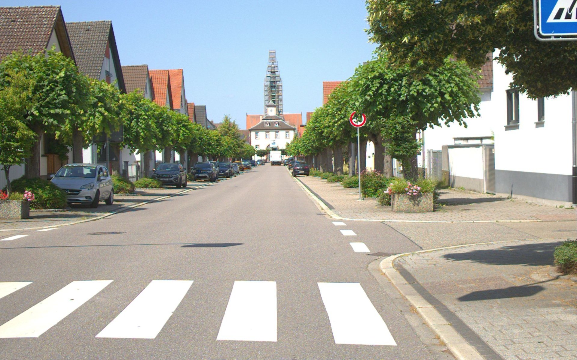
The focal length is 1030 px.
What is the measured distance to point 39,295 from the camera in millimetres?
11807

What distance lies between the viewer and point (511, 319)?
967cm

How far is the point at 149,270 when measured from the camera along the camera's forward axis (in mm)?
14103

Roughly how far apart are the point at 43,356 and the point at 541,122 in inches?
921

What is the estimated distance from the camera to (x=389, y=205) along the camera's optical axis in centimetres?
3069

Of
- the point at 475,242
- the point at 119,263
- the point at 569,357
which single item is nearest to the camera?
the point at 569,357

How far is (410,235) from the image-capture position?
1997 centimetres

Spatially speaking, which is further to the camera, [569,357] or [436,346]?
[436,346]

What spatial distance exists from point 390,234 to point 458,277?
7.12 m

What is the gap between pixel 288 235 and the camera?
1996 centimetres

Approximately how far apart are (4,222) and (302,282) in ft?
50.8

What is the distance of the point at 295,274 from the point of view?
533 inches

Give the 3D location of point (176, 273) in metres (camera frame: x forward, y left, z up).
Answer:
(13.59, 1.45, -1.28)

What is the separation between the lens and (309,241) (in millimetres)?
18438

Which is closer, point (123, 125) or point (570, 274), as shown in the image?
point (570, 274)

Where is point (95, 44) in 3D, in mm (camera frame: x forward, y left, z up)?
(63194, 11727, 8031)

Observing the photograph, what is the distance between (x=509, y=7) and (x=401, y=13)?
1569mm

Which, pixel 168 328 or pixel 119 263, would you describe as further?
pixel 119 263

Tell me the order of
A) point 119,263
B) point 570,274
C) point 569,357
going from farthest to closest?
point 119,263, point 570,274, point 569,357

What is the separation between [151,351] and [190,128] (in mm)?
61547

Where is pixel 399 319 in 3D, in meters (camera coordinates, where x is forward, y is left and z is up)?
(10.07, -1.11, -1.39)

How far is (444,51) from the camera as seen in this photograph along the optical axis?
12.4m

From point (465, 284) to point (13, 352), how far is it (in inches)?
235
